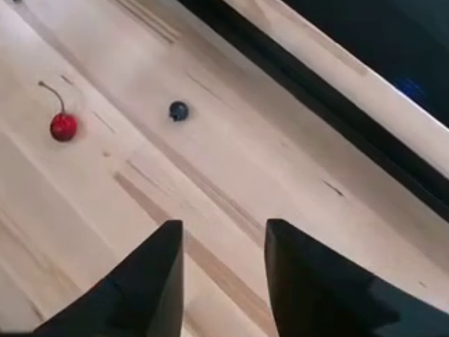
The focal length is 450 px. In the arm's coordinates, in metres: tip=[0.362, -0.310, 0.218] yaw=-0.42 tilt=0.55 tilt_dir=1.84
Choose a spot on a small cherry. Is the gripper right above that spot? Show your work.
Small cherry: pixel (64, 124)
Going straight down, the gripper lands at: (314, 204)
Gap right in the picture ≈ -0.197 m
Gap up in the picture ≈ 0.063 m
Picture right, in the arm's axes = (cos(yaw), sin(yaw)) = (cos(-0.42), sin(-0.42)) = (0.913, -0.408)
Picture up, in the arm's axes = (-sin(yaw), cos(yaw)) = (0.408, 0.913)
Move = gap right × picture right + gap up × picture up = -0.197 × (0.913, -0.408) + 0.063 × (0.408, 0.913) = (-0.154, 0.138) m
Goal = tip + move = (0.362, -0.310) + (-0.154, 0.138) = (0.208, -0.172) m
Distance to move = √((-0.154)² + 0.138²) = 0.207 m
Lined up (within 0.02 m)? 0.207 ≥ 0.02, so no
